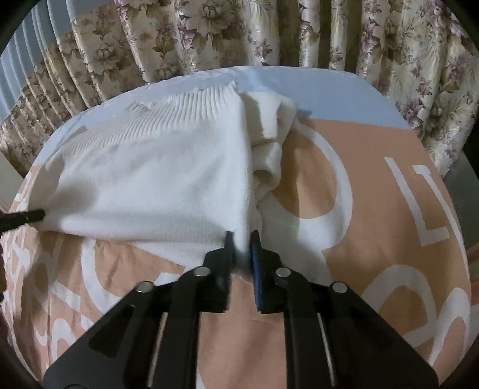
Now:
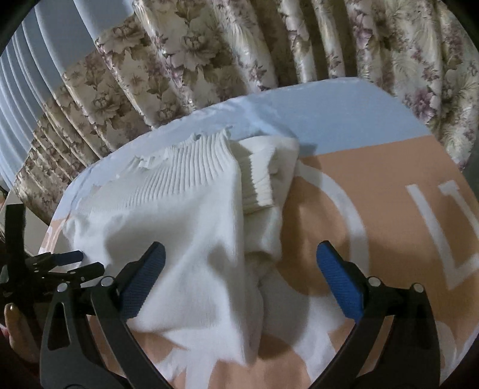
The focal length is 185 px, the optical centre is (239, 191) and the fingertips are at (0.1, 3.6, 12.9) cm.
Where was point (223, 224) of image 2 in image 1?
[230, 146]
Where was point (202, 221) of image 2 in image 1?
[208, 144]
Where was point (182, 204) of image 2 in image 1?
[187, 133]
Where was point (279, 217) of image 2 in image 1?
[280, 150]
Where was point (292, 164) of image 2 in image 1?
[291, 118]
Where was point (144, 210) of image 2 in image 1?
[144, 140]
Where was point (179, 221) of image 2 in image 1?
[182, 146]
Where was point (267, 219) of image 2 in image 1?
[270, 148]
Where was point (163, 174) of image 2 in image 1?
[167, 112]
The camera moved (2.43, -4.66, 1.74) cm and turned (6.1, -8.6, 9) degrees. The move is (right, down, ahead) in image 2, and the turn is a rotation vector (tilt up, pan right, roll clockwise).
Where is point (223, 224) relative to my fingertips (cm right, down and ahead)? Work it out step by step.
In image 1: (230, 146)
Lens distortion: small
Without the rotation = (230, 146) rotated by (-6.1, 8.6, -9) degrees = (252, 166)
Parallax in y = 166 − 224 = -58 px
Pixels from centre = 166 − 191 = -25 px
Depth = (focal length × move down − pixels from centre × move ahead) ÷ parallax = (185 × (-4.66) − (-25) × 1.74) ÷ (-58) = (-862.1 − (-43.5)) ÷ (-58) = -818.6 ÷ (-58) = 14.1 cm
Right of the camera = (x − centre x) × depth ÷ focal length = (223 − 239) × 14.1 ÷ 185 = -1.2 cm
Down from the camera = (y − centre y) × depth ÷ focal length = (224 − 191) × 14.1 ÷ 185 = 2.5 cm
Offset = (right, down, depth) − fingertips = (-1.2, 2.5, 14.1) − (0.1, 3.6, 12.9) = (-1.3, -1.1, 1.2) cm
Between the fingers? maybe
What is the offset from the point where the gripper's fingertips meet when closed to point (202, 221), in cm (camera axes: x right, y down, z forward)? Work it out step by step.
In image 1: (208, 144)
Lens distortion: small
Without the rotation = (208, 144) rotated by (-6.1, 8.6, -9) degrees = (231, 168)
Parallax in y = 168 − 221 = -53 px
Pixels from centre = 168 − 191 = -23 px
Depth = (focal length × move down − pixels from centre × move ahead) ÷ parallax = (185 × (-4.66) − (-23) × 1.74) ÷ (-53) = (-862.1 − (-40.02)) ÷ (-53) = -822.08 ÷ (-53) = 15.5 cm
Right of the camera = (x − centre x) × depth ÷ focal length = (202 − 239) × 15.5 ÷ 185 = -3.1 cm
Down from the camera = (y − centre y) × depth ÷ focal length = (221 − 191) × 15.5 ÷ 185 = 2.5 cm
Offset = (right, down, depth) − fingertips = (-3.1, 2.5, 15.5) − (0.1, 3.6, 12.9) = (-3.2, -1.1, 2.6) cm
Between the fingers? no
